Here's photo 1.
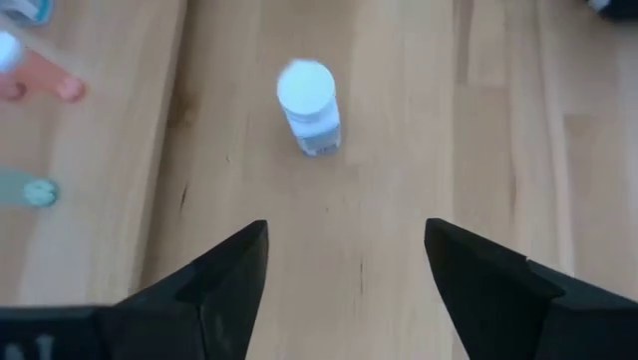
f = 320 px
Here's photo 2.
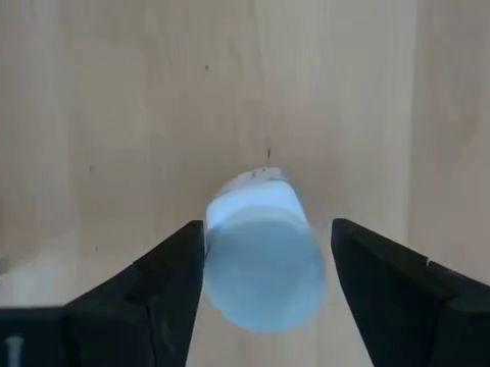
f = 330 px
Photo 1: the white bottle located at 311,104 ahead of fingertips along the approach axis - 11.5 cm
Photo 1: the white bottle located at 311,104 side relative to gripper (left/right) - left
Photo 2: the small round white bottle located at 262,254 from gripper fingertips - 0.9 cm
